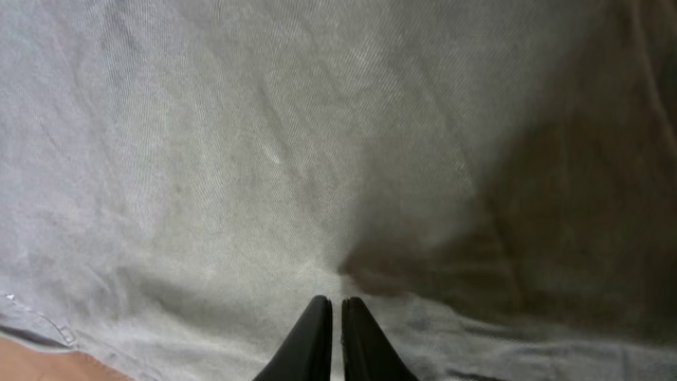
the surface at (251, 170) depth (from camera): 0.11 m.
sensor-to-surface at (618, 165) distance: 0.07 m.
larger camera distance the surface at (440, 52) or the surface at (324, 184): The surface at (324, 184).
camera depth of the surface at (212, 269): 0.13 m.
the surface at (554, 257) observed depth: 0.09 m.
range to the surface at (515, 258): 0.09 m.
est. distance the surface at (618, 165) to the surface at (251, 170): 0.09 m.
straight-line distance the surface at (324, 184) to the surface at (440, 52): 0.05 m.
